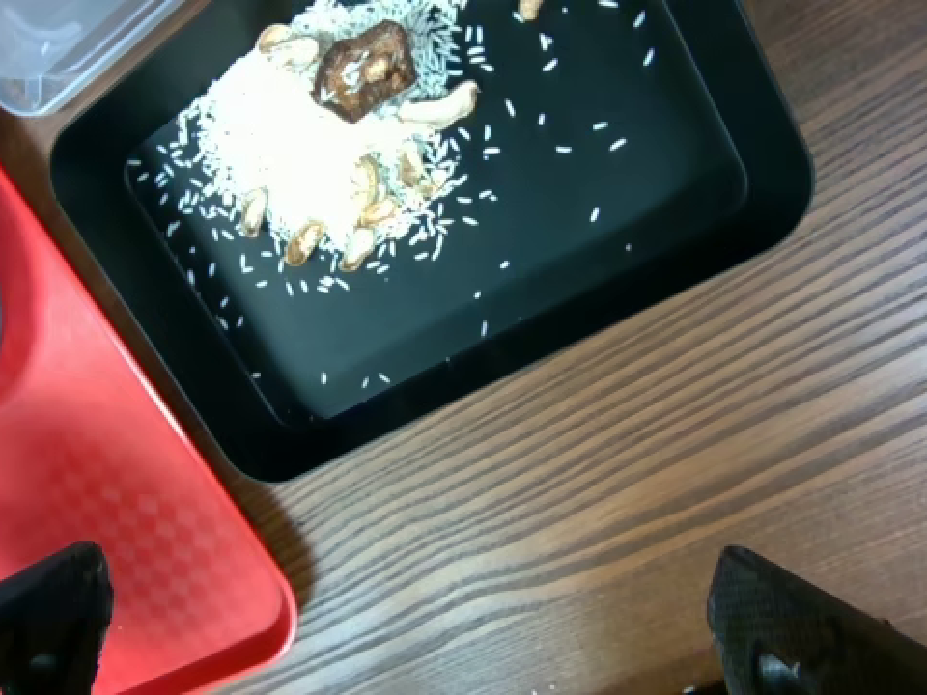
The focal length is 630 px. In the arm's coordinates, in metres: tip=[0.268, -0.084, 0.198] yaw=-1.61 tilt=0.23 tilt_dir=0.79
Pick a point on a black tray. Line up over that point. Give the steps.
Black tray: pixel (700, 192)
Going straight down, the gripper lands at: (488, 304)
Gap right in the picture: about 0.085 m
Gap up in the picture: about 0.051 m
Picture right, in the arm's axes = (cos(yaw), sin(yaw)) = (cos(-1.61), sin(-1.61)) = (-0.039, -0.999)
Picture up, in the arm's axes = (-sin(yaw), cos(yaw)) = (0.999, -0.039)
Move = gap right * picture right + gap up * picture up = 0.085 * (-0.039, -0.999) + 0.051 * (0.999, -0.039) = (0.048, -0.087) m
Goal = tip + move = (0.268, -0.084) + (0.048, -0.087) = (0.316, -0.171) m
Length of the move = sqrt(0.048^2 + (-0.087)^2) = 0.099 m
Lined up to begin with (within 0.02 m)? 0.099 >= 0.02, so no
